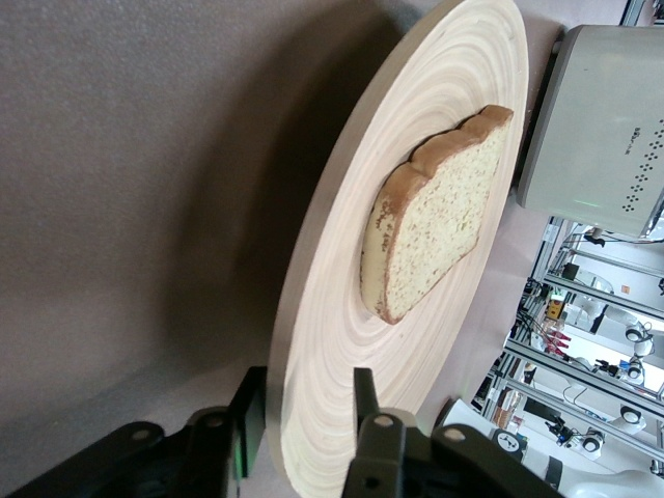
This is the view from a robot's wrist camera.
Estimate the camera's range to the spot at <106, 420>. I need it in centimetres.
Approximately 13.4 cm.

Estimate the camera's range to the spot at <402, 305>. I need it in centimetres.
Approximately 24.5 cm.

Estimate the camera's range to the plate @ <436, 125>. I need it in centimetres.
Approximately 22.7 cm.

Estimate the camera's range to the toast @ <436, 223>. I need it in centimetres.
Approximately 23.8 cm.

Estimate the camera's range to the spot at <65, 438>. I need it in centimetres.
Approximately 12.4 cm.

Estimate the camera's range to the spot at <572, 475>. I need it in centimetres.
Approximately 67.7 cm.

